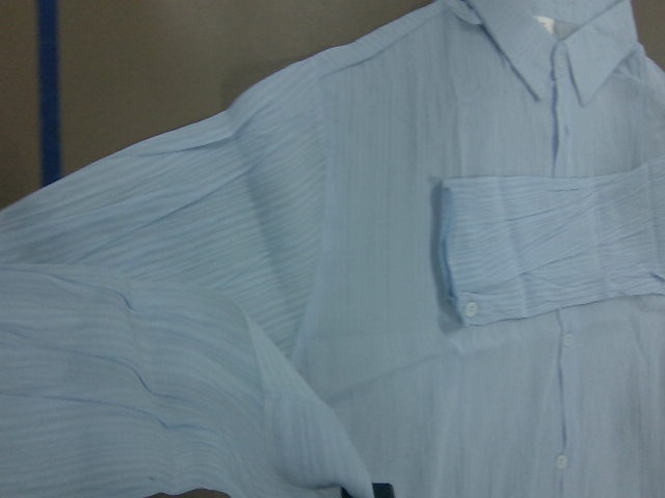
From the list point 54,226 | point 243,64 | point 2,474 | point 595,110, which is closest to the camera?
point 2,474

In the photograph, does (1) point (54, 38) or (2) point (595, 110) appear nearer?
(1) point (54, 38)

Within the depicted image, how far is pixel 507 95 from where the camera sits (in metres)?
0.418

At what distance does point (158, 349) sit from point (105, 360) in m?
0.027

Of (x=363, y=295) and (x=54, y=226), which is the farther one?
(x=363, y=295)

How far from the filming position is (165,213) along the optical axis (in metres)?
0.289

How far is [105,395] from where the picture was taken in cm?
25.4

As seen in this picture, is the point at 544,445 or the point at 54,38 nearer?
the point at 54,38

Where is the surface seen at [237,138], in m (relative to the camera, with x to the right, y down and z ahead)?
(-0.061, -0.073, 0.311)

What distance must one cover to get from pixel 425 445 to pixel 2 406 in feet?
0.913

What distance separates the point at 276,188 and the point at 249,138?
0.120 feet

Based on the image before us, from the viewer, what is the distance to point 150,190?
0.284 meters

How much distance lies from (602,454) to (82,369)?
1.514 feet

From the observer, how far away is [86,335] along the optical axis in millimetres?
257

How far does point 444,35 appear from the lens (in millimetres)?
389

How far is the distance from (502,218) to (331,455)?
0.291 metres

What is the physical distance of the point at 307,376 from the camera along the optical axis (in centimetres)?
32.8

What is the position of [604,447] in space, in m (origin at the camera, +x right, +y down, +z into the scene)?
(0.261, 0.189, 0.464)

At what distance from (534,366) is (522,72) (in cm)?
26.0

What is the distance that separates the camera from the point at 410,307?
0.368 metres

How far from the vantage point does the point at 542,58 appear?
43.8 centimetres

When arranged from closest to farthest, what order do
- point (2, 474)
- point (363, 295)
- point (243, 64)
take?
point (2, 474), point (243, 64), point (363, 295)

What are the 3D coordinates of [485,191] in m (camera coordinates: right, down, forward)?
(0.128, -0.051, 0.404)
